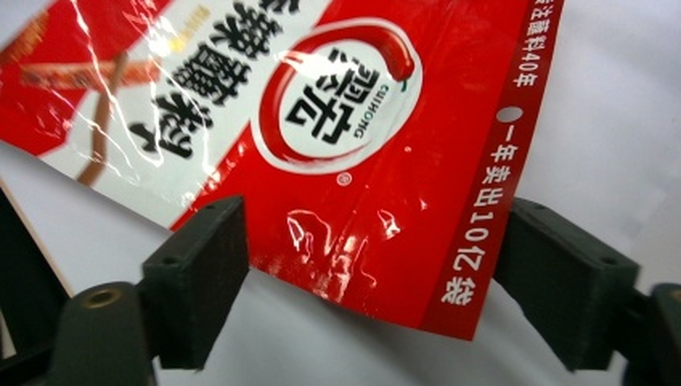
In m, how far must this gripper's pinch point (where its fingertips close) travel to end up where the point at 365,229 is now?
0.006

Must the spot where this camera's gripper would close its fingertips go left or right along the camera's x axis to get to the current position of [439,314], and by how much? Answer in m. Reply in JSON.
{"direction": "right", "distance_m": 0.019}

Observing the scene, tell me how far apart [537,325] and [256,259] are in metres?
0.08

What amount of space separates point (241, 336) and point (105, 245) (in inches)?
2.42

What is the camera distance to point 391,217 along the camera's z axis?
11.5 cm

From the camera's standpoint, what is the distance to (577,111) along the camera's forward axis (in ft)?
0.46

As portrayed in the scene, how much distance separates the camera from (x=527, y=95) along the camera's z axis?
12.8cm

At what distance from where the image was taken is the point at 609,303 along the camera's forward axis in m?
0.06

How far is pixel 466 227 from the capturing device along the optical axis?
0.11 meters

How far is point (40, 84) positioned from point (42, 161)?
3.0cm

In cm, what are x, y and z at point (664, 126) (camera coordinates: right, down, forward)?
(12.8, -2.6, 13.7)

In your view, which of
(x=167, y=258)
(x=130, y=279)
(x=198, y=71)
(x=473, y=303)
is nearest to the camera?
(x=167, y=258)

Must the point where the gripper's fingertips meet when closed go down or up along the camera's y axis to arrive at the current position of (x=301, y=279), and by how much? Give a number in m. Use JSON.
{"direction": "down", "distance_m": 0.021}

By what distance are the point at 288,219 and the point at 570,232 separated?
0.265 ft

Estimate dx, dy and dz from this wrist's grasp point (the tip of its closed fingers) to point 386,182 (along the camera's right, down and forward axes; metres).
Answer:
(0.007, -0.010, 0.009)

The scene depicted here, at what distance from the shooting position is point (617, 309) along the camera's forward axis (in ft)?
0.21

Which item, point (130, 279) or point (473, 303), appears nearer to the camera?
point (473, 303)

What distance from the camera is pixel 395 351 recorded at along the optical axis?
4.27 inches

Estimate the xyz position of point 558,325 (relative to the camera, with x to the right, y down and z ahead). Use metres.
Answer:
(0.045, 0.028, 0.072)

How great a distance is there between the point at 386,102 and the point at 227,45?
0.247ft

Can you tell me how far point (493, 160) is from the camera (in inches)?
4.65

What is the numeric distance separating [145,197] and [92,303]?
0.07 m

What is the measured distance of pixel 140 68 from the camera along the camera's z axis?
0.14 metres

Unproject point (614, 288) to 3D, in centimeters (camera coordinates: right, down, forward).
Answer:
(5.0, 1.8, 6.3)

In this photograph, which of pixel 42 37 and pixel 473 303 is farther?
pixel 42 37

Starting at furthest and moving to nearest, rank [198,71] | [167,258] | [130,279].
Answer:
[198,71] > [130,279] > [167,258]

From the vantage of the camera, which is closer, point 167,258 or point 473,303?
point 167,258
